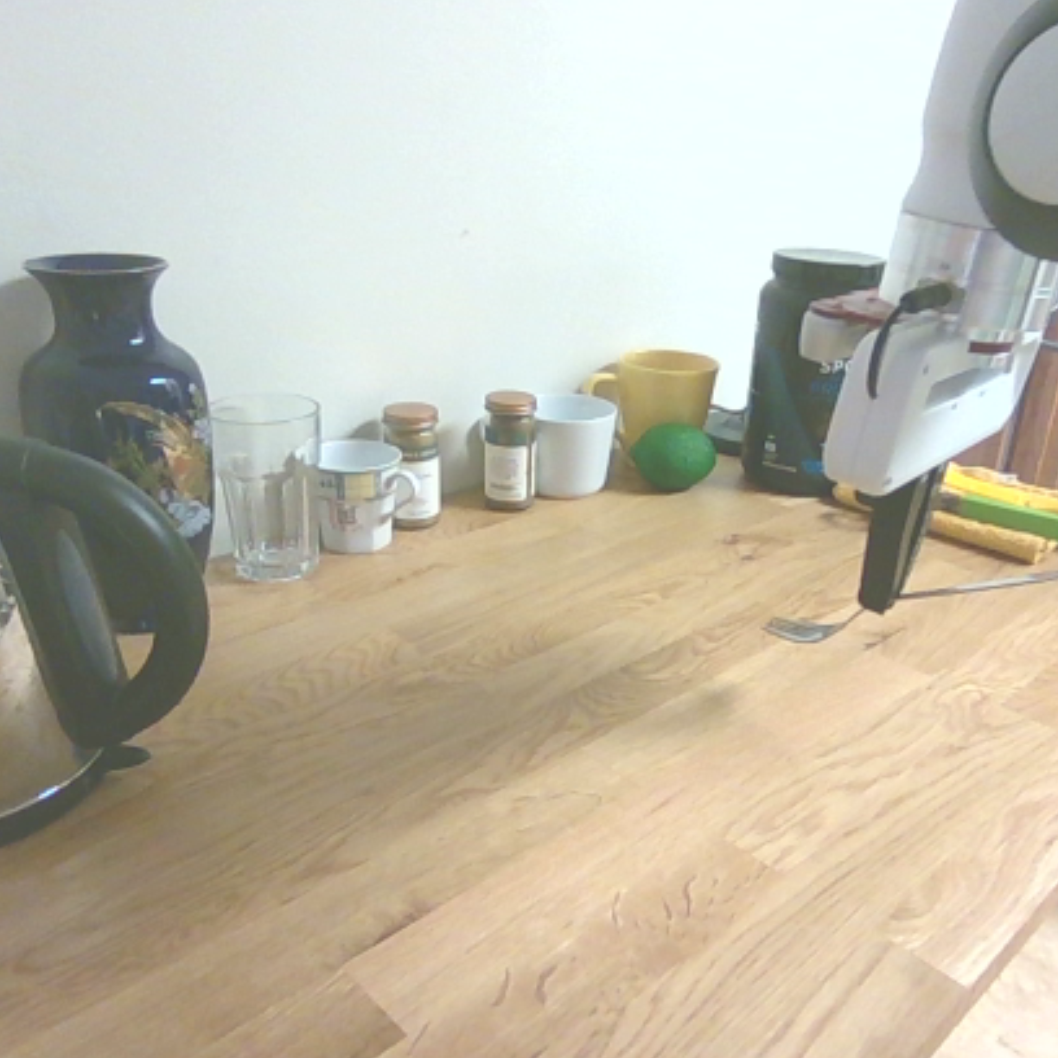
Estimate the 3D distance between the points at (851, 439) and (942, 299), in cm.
8.5
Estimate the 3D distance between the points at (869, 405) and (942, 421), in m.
0.067
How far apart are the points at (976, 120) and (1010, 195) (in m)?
0.036
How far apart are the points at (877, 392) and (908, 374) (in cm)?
1.6
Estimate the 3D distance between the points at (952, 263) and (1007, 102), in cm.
12.3
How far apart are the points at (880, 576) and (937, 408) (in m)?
0.122
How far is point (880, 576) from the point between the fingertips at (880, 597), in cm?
2.1
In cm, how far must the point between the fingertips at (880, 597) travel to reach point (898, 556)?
3.9
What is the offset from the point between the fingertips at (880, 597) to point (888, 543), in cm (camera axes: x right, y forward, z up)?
-0.4, -2.9, 3.3
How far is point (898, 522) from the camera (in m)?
0.578
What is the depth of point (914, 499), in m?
0.566
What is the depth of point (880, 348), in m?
0.471
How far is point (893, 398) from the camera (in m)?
0.479
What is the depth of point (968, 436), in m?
0.576
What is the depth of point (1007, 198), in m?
0.391
